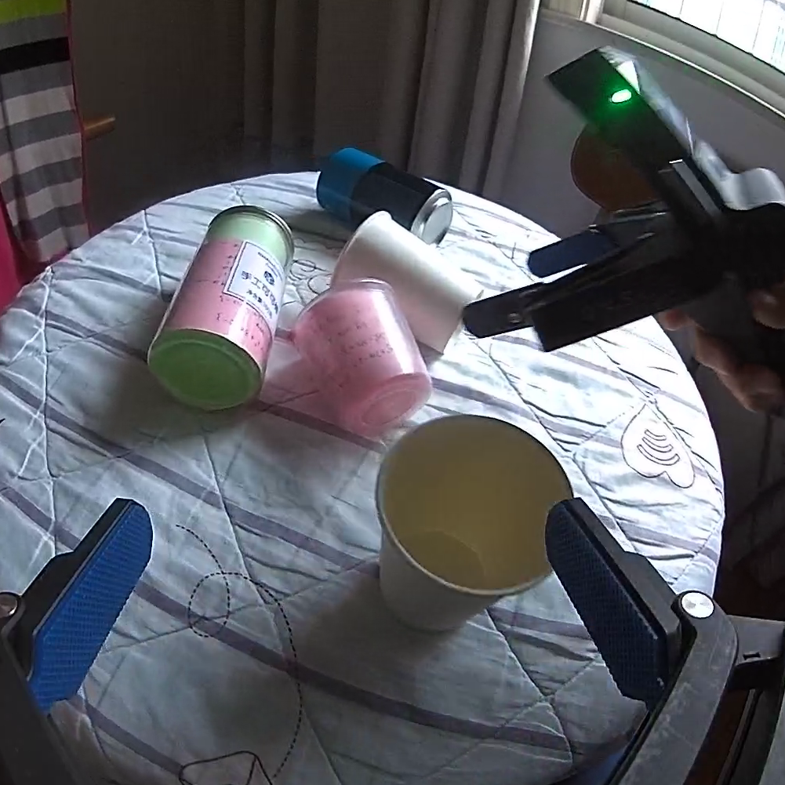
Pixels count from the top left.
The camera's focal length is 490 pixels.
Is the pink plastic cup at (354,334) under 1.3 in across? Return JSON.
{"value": false}
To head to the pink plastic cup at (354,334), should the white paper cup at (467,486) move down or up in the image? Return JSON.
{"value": "up"}
